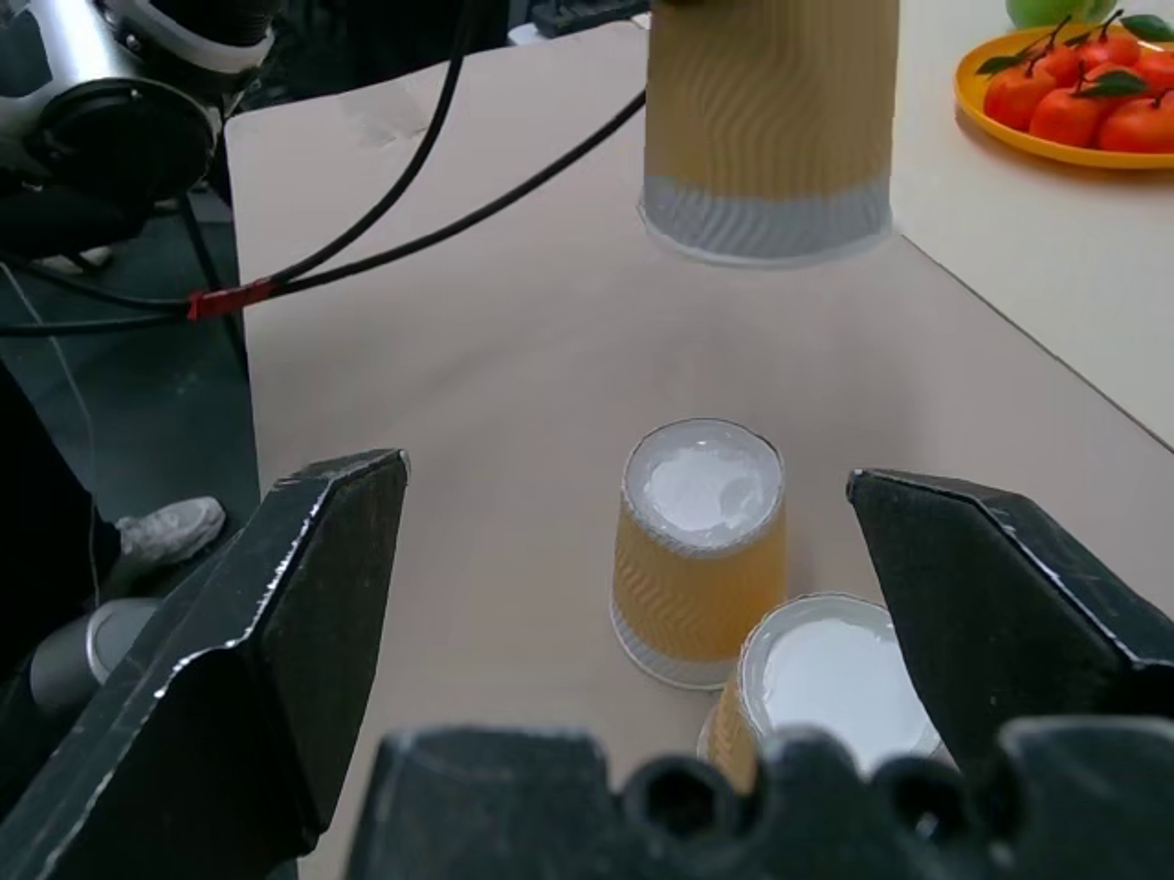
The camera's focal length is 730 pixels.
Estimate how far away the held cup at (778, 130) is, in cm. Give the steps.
Real span ≈ 8.3 cm
Opposite edges: (646, 125), (889, 135)
Apparent span = √((889 - 646)² + (135 - 125)²) = 243 px
Depth = focal length · real span / apparent span = 730 · 8.3 / 243 = 24.9 cm
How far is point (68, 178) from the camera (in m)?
0.289
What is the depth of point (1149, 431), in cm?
32.3
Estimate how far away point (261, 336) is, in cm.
41.8
